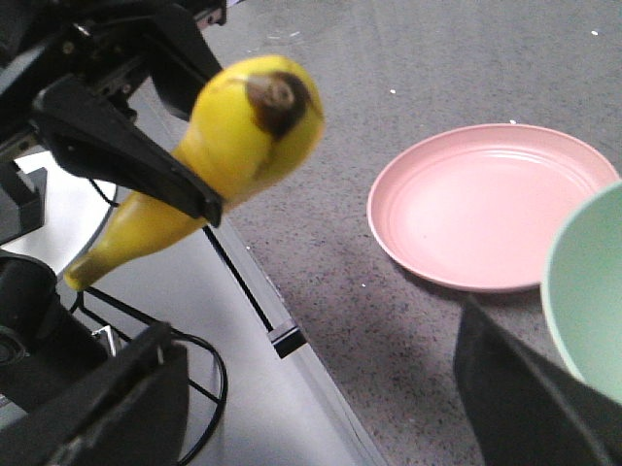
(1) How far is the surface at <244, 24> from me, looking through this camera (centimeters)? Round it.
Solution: The estimated depth of the surface at <244, 24> from the camera is 96 cm.
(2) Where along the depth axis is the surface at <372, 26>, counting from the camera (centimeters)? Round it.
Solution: In camera coordinates, the surface at <372, 26> has a depth of 79 cm.
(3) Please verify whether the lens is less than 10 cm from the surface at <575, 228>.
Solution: No.
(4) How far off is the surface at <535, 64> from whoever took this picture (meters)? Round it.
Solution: The surface at <535, 64> sits 0.58 m from the camera.
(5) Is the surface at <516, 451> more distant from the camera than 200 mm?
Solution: No.
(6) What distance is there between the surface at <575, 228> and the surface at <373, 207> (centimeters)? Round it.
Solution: distance from the surface at <575, 228> to the surface at <373, 207> is roughly 19 cm
